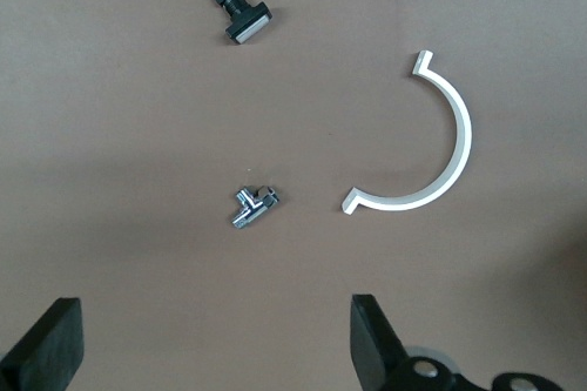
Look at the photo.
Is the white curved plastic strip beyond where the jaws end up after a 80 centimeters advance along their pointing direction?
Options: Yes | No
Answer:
No
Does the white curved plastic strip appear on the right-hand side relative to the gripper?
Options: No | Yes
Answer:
Yes
